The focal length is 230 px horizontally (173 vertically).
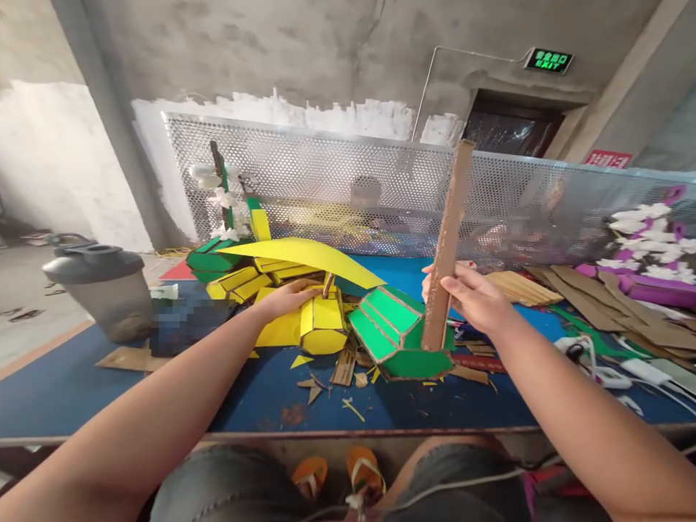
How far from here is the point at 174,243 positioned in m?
2.718

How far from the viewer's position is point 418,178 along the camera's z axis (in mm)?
674

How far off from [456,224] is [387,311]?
22.5 cm

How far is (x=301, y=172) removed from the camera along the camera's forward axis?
0.650 meters

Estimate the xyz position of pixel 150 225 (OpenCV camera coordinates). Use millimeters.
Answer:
(-1961, -474, 2444)

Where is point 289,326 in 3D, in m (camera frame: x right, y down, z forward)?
(-0.112, 0.170, 0.452)

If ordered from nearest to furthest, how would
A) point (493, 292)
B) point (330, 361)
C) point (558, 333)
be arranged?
1. point (493, 292)
2. point (330, 361)
3. point (558, 333)

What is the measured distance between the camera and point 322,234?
0.760 meters

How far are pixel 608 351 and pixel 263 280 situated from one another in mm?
811

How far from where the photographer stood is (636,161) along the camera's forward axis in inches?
70.15

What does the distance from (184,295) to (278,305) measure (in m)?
0.315

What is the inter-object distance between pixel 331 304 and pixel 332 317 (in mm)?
39

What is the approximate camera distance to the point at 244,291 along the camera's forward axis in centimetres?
53.6

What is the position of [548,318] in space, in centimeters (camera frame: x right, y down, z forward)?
(52.2, 19.7, 55.4)

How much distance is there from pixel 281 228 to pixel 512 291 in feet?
2.440

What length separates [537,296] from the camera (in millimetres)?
621

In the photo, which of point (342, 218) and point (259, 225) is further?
point (342, 218)

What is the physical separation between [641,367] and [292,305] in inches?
27.25

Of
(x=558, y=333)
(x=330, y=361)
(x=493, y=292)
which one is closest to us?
(x=493, y=292)

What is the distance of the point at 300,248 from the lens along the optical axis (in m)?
0.598

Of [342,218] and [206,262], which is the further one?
[342,218]

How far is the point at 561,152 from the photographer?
1.907m

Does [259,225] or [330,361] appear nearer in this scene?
[330,361]
